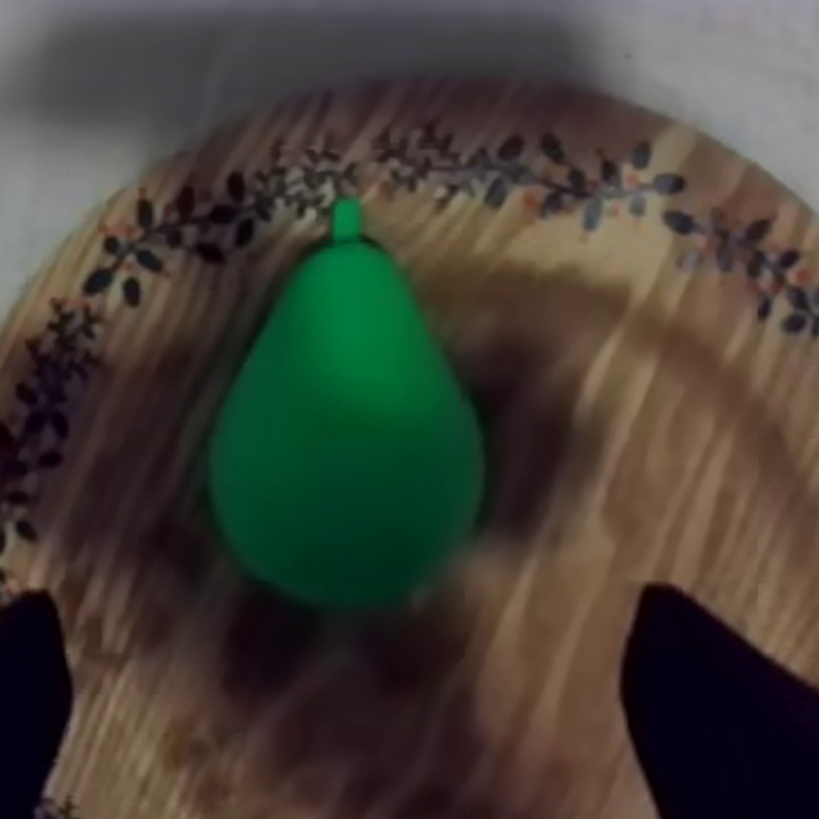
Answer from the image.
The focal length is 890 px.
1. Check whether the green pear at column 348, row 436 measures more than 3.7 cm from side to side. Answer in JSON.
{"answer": true}
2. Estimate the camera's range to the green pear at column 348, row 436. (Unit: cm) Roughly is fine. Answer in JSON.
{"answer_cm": 18}
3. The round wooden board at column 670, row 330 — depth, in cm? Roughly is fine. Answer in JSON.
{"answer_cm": 22}
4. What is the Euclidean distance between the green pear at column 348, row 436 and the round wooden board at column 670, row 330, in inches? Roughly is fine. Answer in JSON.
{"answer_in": 4}
